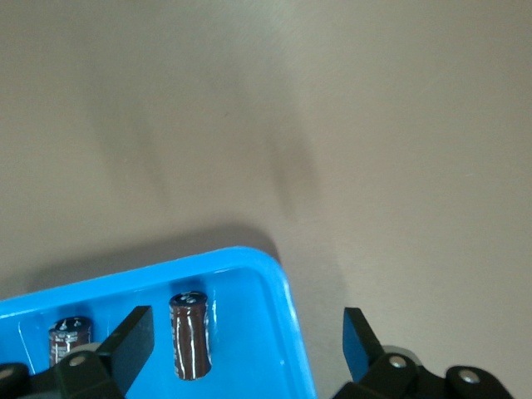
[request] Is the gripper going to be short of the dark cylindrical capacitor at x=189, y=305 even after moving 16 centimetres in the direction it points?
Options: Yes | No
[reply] No
